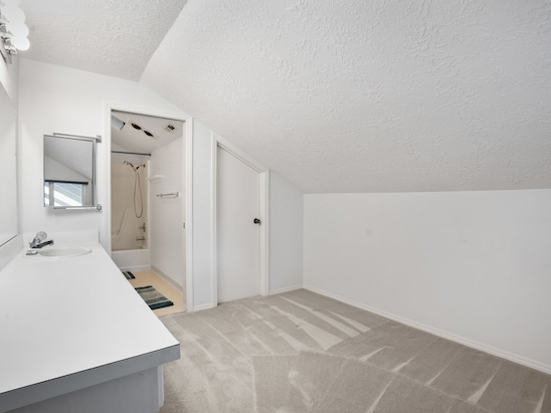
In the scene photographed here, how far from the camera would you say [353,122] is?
6.19 ft

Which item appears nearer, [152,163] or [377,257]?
[377,257]

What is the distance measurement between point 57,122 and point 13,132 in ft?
1.36

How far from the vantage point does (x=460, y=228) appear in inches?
88.1

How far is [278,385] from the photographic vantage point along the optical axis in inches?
66.1

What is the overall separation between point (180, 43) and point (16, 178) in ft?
4.73

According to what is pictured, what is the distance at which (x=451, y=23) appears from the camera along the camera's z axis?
1150mm

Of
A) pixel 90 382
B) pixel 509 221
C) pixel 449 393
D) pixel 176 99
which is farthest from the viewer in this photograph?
pixel 176 99

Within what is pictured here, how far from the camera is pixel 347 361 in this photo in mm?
1930

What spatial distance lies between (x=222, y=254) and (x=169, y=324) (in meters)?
0.84

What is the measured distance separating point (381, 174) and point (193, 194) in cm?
171

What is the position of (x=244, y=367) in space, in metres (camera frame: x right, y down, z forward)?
(-0.20, 1.02, 1.85)

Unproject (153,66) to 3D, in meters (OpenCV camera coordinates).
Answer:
(-0.95, -1.09, 2.24)

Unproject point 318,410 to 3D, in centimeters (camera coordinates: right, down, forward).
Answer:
(22, 104, 148)

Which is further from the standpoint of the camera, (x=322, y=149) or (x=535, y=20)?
(x=322, y=149)

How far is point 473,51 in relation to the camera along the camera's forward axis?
121cm

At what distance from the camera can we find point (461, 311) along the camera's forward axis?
7.28 feet

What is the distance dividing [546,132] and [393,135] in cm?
72

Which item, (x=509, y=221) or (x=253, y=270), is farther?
(x=253, y=270)

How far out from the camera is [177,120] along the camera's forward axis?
273cm

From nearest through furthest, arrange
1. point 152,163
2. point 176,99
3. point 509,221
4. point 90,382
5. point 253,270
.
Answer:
point 90,382, point 509,221, point 176,99, point 253,270, point 152,163

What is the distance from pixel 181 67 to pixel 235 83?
0.45 metres

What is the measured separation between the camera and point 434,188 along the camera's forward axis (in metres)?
2.31
